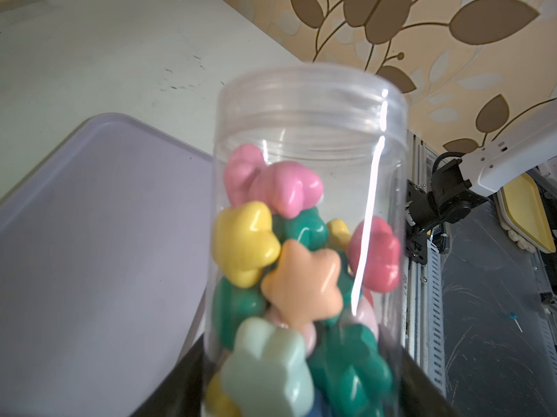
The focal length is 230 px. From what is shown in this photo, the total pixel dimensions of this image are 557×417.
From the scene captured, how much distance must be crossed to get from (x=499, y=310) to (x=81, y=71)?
0.888 m

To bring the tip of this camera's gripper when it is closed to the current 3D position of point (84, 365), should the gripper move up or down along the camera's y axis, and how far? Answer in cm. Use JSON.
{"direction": "down", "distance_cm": 8.7}

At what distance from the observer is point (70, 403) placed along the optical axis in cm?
22.2

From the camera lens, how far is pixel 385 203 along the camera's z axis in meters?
0.080

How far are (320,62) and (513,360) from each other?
0.789m

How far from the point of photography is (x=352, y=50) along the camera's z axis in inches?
23.41

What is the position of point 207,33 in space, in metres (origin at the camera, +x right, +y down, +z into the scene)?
(-0.147, -0.348, 0.506)

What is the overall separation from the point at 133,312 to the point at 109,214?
0.112m

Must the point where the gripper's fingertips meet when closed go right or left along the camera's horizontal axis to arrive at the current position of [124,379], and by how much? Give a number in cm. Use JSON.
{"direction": "left", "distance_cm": 15.5}

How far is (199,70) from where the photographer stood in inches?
17.77

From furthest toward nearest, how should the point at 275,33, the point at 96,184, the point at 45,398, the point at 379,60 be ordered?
the point at 275,33 → the point at 379,60 → the point at 96,184 → the point at 45,398

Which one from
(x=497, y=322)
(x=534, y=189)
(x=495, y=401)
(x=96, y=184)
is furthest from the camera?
(x=534, y=189)

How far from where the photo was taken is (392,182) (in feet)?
0.266

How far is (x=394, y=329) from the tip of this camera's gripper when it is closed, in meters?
0.038

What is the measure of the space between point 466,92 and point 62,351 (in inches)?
33.52

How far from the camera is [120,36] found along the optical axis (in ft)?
1.368

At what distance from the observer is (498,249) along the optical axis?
58.9 cm

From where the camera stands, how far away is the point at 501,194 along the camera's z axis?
661 mm

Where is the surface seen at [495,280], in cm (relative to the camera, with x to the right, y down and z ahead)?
(52.9, 16.4, 52.6)

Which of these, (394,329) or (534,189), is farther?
(534,189)

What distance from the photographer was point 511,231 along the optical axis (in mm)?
633

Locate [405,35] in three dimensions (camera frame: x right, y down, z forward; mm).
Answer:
(302, -387, 529)

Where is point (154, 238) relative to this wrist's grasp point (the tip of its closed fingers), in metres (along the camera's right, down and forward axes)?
(-0.158, -0.016, 0.204)

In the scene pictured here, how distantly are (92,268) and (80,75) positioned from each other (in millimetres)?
270

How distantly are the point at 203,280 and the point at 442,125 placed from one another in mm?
725

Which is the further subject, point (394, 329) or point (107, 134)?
point (107, 134)

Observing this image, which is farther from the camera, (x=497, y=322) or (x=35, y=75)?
(x=497, y=322)
